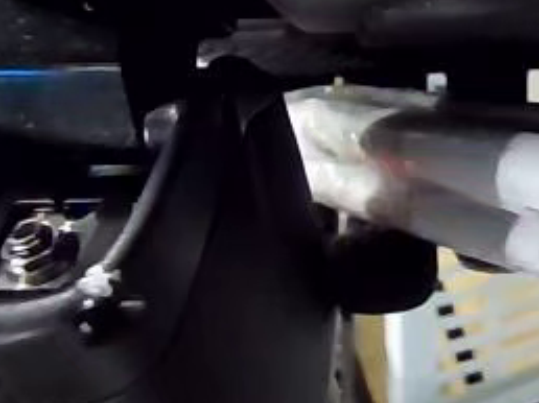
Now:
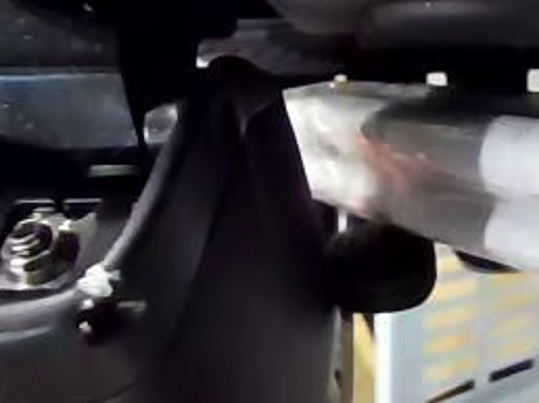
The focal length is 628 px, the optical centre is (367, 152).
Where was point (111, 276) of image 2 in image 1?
on the gripper
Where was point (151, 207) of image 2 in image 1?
on the gripper
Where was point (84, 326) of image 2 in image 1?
on the gripper
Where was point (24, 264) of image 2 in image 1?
on the gripper
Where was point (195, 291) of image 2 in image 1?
on the gripper
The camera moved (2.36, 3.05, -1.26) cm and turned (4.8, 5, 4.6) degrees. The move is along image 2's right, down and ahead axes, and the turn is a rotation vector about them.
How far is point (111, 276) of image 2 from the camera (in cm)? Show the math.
Match in image 1: it moves with the camera, so can't triangulate
Depth ≈ 5.1 cm
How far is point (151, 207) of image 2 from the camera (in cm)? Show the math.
Match in image 1: it moves with the camera, so can't triangulate
Depth ≈ 5.4 cm
